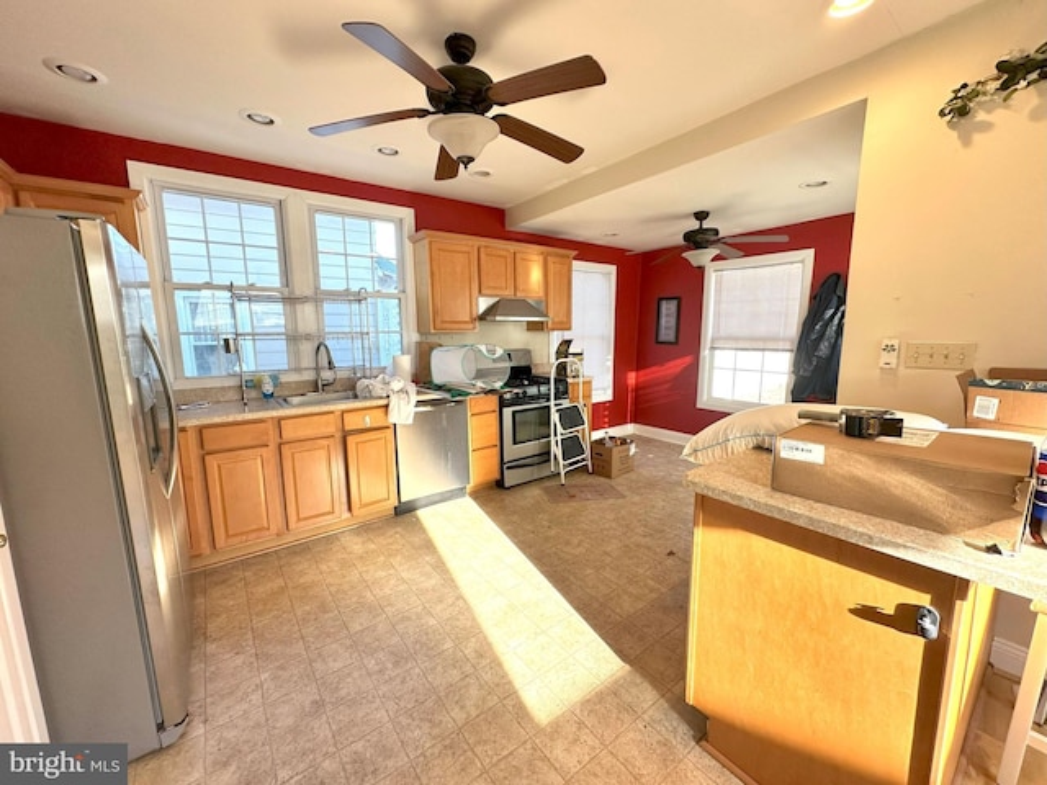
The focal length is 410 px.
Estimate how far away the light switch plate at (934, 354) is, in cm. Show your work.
Opposite edges: (901, 355), (975, 357)
Real span ≈ 30.1 cm
Span in the image = √((975 − 901)² + (357 − 355)²) = 74 px
Distance = focal length × real span ÷ span in the image = 410 × 30.1 ÷ 74 = 166.8 cm
